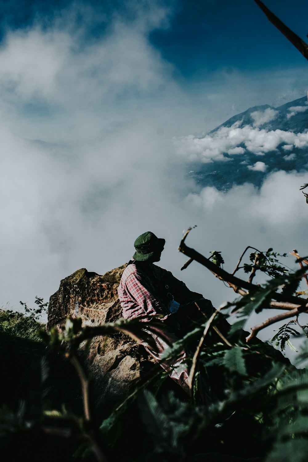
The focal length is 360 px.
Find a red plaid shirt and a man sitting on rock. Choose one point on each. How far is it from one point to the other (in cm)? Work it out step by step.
Red plaid shirt: pixel (141, 293), depth ≈ 261.7 cm
Man sitting on rock: pixel (162, 301), depth ≈ 271.8 cm
Gap in the image plane ≈ 17.7 cm
Depth gap = 271.8 − 261.7 = 10.1 cm
Distance = √(gap in the image plane² + depth gap²) = √(17.7² + 10.1²) = 20.4 cm
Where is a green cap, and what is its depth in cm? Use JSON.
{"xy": [147, 246], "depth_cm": 288.9}
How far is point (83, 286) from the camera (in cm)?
351.0
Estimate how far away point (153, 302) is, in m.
2.60
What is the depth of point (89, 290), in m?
3.45
